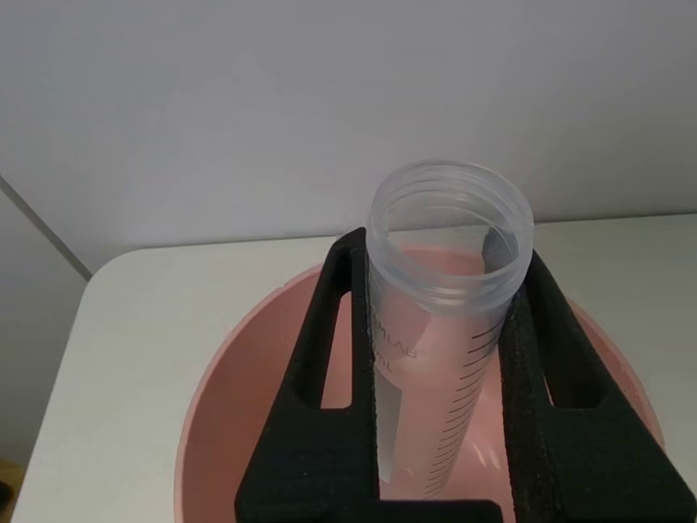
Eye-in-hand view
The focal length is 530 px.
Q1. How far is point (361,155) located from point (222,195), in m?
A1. 0.08

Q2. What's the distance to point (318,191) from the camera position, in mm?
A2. 273

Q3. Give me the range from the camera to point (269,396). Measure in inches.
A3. 8

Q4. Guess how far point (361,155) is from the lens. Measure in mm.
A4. 253

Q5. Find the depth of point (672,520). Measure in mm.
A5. 60

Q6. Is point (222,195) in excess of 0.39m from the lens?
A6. No.

